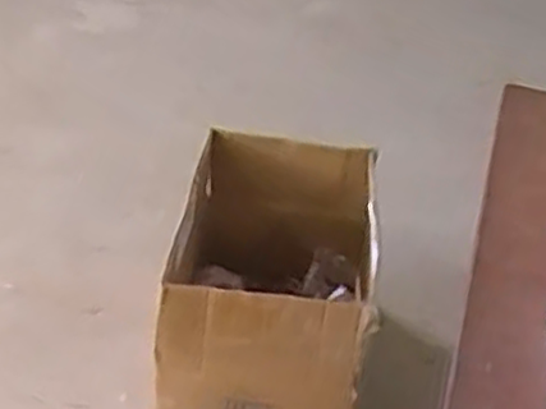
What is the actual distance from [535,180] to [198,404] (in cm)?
70.3

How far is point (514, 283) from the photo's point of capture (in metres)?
0.56

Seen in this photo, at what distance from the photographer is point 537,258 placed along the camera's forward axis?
22.84 inches

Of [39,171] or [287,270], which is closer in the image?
[287,270]

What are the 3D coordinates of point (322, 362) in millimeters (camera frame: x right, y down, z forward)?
(63, 199, 1145)

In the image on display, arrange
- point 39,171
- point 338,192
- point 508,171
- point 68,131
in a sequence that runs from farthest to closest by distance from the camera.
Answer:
1. point 68,131
2. point 39,171
3. point 338,192
4. point 508,171

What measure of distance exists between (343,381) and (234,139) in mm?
459

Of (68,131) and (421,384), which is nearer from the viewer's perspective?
(421,384)

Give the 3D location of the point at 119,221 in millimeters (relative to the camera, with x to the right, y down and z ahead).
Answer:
(-274, 30, 1642)

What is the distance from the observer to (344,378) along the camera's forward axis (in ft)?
3.78

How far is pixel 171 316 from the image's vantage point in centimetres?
116.6

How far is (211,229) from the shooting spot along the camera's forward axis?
1547mm

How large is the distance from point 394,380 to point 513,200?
3.480ft

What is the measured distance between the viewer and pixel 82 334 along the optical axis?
4.832 feet

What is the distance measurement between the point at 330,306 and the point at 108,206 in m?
0.68

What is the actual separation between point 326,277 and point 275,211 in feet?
0.88

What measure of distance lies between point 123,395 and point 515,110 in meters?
0.84

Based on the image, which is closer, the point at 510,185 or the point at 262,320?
the point at 510,185

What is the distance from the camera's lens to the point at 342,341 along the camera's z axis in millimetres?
1140

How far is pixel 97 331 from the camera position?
1.47 m

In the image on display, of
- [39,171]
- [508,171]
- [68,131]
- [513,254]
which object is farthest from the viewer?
[68,131]

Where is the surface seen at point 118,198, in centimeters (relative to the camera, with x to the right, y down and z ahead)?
(-28.4, -1.1, 169.0)

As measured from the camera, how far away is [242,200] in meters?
1.50
